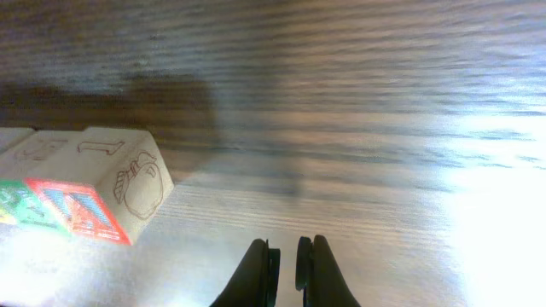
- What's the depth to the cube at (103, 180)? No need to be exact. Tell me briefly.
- Seen from the camera, the cube at (103, 180) lies at a depth of 9 centimeters.
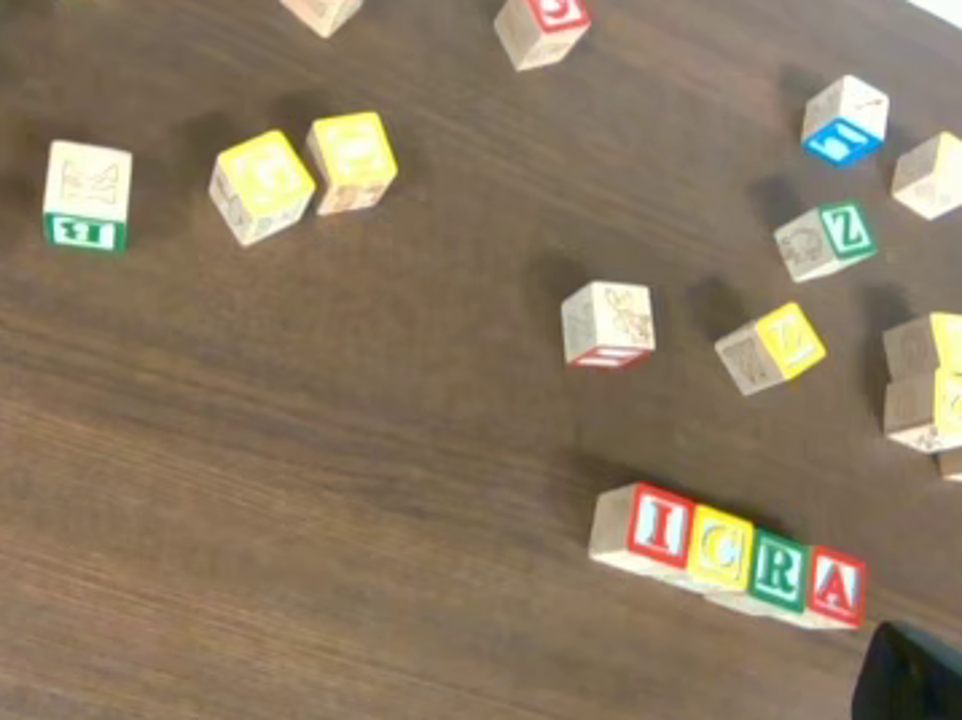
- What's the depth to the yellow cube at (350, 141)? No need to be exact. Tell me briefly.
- Seen from the camera, the yellow cube at (350, 141) lies at a depth of 37 centimeters.
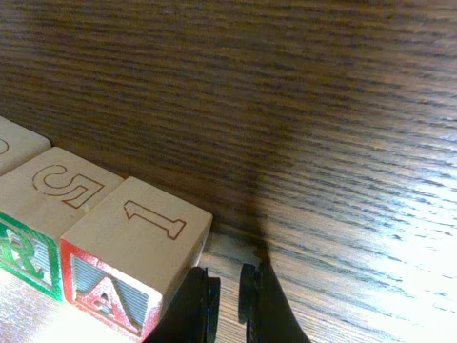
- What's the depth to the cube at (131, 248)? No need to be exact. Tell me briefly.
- Seen from the camera, the cube at (131, 248) lies at a depth of 8 centimeters.
